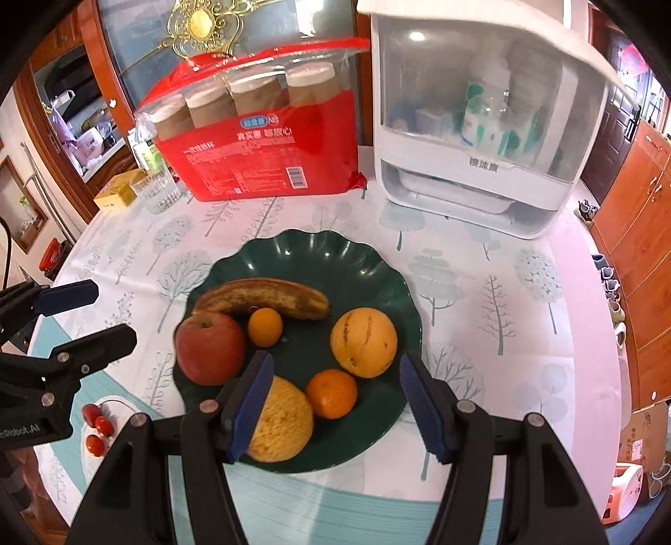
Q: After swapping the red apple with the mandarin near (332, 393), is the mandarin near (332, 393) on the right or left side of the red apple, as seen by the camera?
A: left
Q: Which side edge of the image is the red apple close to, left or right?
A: left
